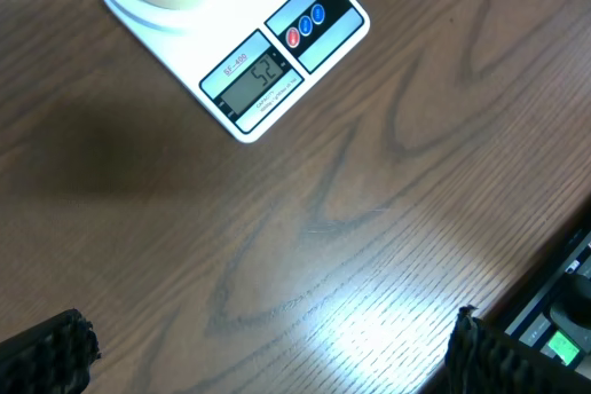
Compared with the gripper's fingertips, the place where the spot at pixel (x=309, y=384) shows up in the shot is lower.
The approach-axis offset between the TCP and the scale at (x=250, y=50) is 0.250 m.
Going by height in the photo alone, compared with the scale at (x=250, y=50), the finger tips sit lower.
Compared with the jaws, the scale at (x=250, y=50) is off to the left.
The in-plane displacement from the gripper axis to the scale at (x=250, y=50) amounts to 0.019 m to the left and 0.054 m up.
